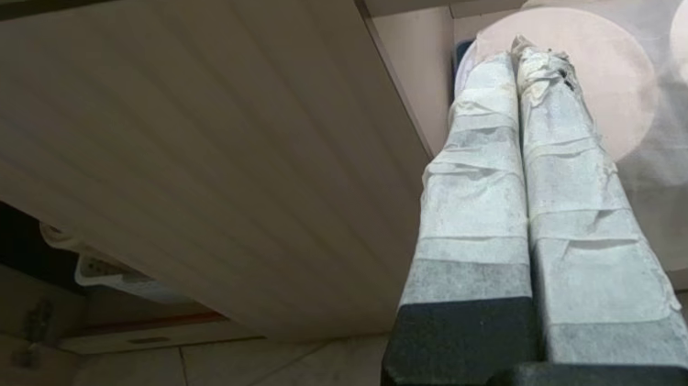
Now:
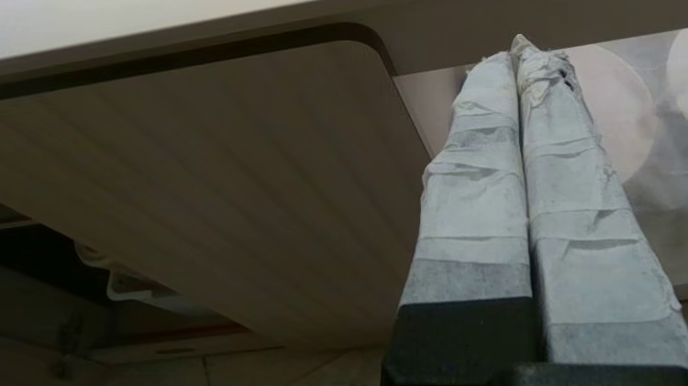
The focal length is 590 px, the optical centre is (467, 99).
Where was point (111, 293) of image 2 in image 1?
[79, 278]
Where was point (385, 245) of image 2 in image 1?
[365, 221]
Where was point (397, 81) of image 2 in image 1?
[371, 24]
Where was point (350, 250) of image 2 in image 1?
[327, 227]
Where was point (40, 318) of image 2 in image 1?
[5, 304]
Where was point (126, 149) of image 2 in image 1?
[66, 101]
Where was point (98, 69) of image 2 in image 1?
out of view
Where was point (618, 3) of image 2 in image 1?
out of view
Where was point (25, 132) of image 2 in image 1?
out of view
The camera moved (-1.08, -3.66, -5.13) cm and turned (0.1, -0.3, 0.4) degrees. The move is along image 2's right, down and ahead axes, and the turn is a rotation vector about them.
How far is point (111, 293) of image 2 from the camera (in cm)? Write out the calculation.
Match in image 1: (79, 278)
Lens distortion: small
Corrected for the turn = (79, 278) rotated by (-0.1, 0.3, -0.4) degrees = (84, 281)
Disparity in x = 84 - 111 = -27 px
Pixels from centre = 84 - 467 = -383 px
Depth = (focal length * move right - pixels from centre * move ahead) / disparity = (590 * (-1.08) - (-383) * (-5.13)) / (-27) = (-637.2 - 1964.79) / (-27) = -2601.99 / (-27) = 96.4 cm
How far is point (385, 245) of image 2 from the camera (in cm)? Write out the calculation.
Match in image 1: (365, 221)
Lens distortion: small
Corrected for the turn = (365, 221) rotated by (-0.1, 0.3, -0.4) degrees = (369, 223)
Disparity in y = 223 - 245 = -22 px
Pixels from centre = 223 - 99 = 124 px
Depth = (focal length * move down - pixels from centre * move ahead) / disparity = (590 * (-3.66) - 124 * (-5.13)) / (-22) = (-2159.4 - (-636.12)) / (-22) = -1523.28 / (-22) = 69.2 cm
